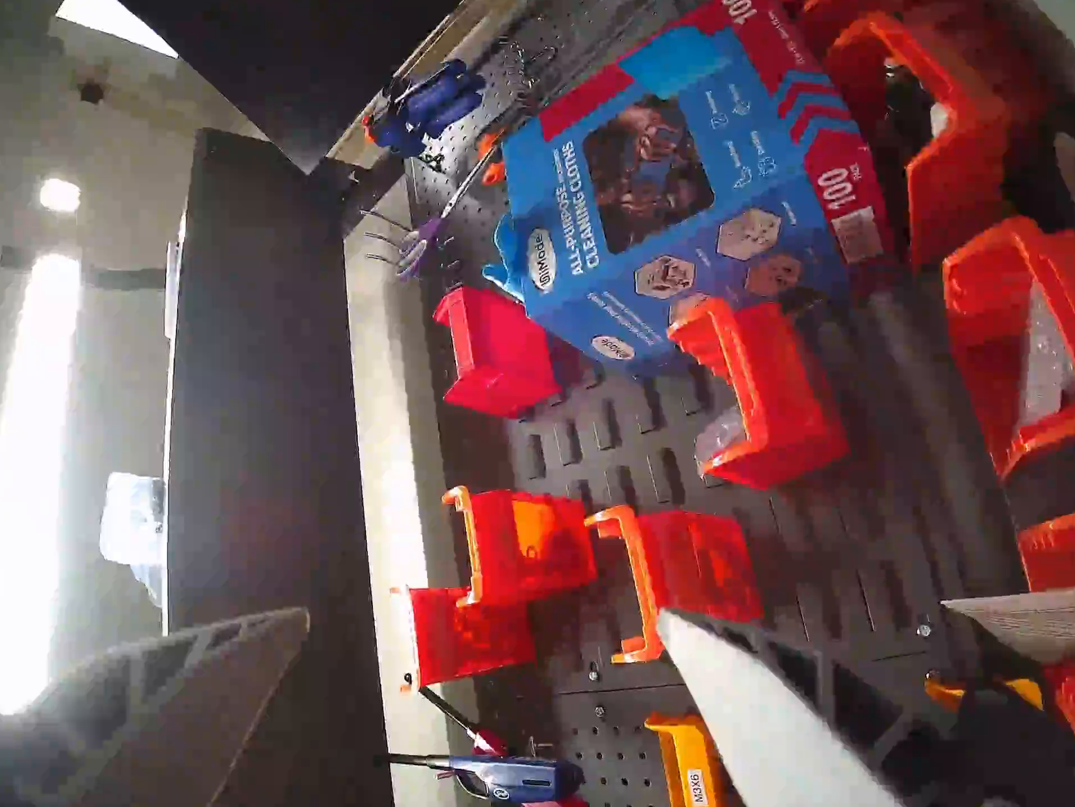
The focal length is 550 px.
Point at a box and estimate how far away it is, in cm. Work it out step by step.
Pixel: (707, 166)
Opposite edges: (526, 308), (843, 104)
Size in the image = sqrt((843 - 526)^2 + (308 - 104)^2) = 377 px
True size: about 23.4 cm
Depth = focal length * true size / size in the image = 550 * 23.4 / 377 = 34.1 cm
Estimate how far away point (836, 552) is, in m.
0.409
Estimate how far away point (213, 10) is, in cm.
61.0
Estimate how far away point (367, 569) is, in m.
0.825
